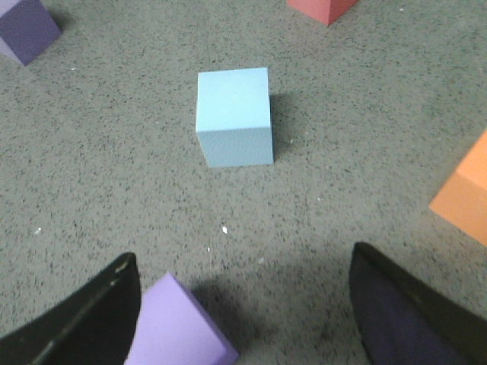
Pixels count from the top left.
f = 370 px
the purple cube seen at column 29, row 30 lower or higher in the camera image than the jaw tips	higher
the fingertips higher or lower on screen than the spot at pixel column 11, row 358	higher
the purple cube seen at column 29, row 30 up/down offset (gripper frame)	up: 7.3 cm
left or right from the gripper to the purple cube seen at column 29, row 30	left
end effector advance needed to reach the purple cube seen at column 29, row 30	34.8 cm
